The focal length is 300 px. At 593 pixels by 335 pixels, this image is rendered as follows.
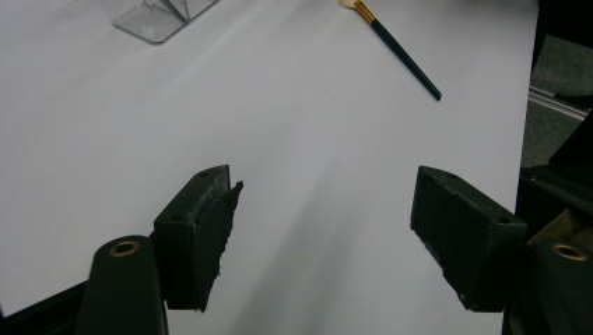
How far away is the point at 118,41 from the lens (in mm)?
269

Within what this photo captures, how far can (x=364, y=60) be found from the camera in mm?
276

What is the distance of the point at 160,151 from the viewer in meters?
0.213

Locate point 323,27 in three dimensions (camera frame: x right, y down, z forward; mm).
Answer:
(28, -138, 297)

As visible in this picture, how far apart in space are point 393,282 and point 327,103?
14.1 cm

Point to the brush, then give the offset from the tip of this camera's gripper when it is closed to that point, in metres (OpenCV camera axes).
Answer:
[396,45], offset (0.084, -0.121, 0.170)

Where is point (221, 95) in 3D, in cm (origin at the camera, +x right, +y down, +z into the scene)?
(-5.9, -5.7, 24.3)

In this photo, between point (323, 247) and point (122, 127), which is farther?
point (122, 127)

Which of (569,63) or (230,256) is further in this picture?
(569,63)

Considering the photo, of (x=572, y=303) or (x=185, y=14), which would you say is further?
(x=185, y=14)

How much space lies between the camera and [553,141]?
1.079 m

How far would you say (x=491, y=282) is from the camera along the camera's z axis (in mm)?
70

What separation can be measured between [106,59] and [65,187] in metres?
0.123

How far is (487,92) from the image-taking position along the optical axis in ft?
0.871

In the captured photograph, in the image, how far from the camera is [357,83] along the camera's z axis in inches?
10.25

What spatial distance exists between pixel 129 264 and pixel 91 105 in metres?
0.219

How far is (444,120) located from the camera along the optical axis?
0.805 feet

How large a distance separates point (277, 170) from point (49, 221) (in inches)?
5.67
